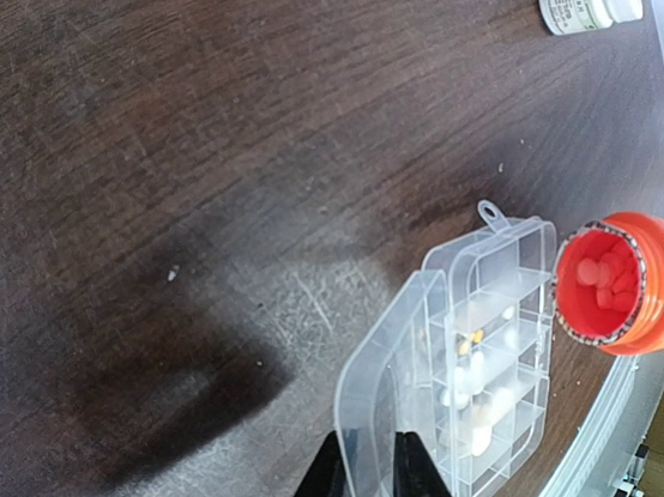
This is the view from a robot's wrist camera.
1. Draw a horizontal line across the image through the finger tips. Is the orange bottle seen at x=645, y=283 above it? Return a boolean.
true
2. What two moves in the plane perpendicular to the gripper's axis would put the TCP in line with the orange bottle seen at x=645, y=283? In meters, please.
right by 0.081, up by 0.033
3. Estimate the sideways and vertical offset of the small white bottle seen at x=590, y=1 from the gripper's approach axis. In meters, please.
right by 0.103, up by 0.129
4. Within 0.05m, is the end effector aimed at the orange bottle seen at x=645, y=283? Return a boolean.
false
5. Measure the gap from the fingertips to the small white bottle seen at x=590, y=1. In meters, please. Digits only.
0.205
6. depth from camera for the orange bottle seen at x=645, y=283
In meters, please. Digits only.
0.101
